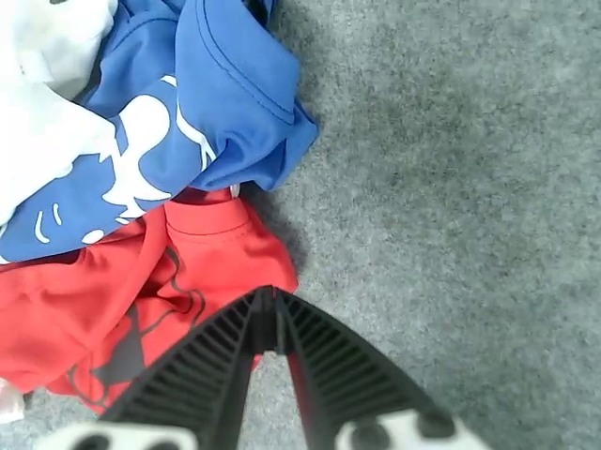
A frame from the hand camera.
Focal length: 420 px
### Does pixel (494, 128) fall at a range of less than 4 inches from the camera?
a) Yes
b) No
b)

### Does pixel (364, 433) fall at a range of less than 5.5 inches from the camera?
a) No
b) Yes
b)

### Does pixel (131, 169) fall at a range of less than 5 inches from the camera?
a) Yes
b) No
b)

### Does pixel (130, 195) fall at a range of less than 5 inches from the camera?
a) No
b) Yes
a)

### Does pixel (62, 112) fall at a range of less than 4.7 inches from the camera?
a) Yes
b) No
b)

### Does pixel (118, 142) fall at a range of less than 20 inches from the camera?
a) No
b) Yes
b)

